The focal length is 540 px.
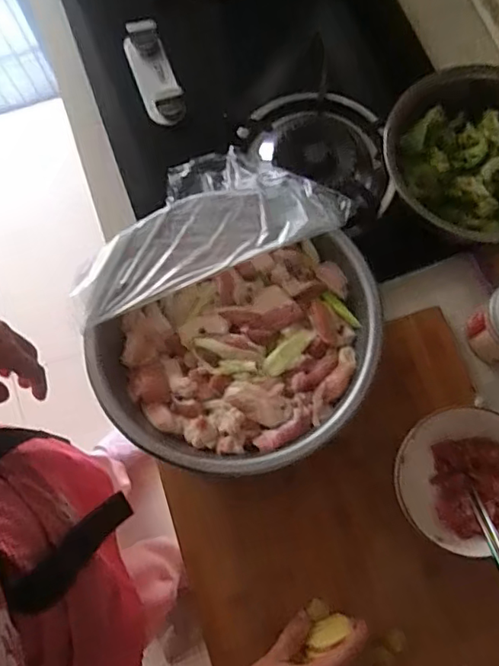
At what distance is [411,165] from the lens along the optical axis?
0.643 m

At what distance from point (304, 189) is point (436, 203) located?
16.6cm

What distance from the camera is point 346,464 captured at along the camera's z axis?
598mm

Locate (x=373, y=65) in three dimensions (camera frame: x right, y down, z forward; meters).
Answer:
(0.348, -0.744, 1.510)

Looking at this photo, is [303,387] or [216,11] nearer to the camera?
[303,387]

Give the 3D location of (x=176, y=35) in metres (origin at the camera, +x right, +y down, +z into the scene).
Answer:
(-0.197, -0.810, 1.505)

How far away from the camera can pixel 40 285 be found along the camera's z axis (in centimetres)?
186.4

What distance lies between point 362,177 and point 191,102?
101.3 centimetres

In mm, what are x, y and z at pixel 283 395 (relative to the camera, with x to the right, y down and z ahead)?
(35, 64, 552)

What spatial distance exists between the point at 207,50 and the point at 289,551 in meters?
1.414

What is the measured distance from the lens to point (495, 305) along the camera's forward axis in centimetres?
56.5

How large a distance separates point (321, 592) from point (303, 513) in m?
0.081

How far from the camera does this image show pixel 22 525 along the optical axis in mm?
418

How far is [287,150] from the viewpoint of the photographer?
26.58 inches

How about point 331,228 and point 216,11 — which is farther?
point 216,11

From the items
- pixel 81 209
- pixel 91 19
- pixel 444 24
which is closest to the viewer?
pixel 444 24

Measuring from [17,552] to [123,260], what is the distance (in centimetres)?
30.1

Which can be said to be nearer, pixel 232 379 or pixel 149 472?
pixel 232 379

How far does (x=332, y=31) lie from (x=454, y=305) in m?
1.123

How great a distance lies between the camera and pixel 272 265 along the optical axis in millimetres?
598

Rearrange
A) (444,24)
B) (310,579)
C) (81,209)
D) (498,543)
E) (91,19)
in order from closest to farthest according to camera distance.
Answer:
1. (498,543)
2. (310,579)
3. (444,24)
4. (91,19)
5. (81,209)

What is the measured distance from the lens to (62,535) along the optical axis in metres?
0.451

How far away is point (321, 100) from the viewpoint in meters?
0.695
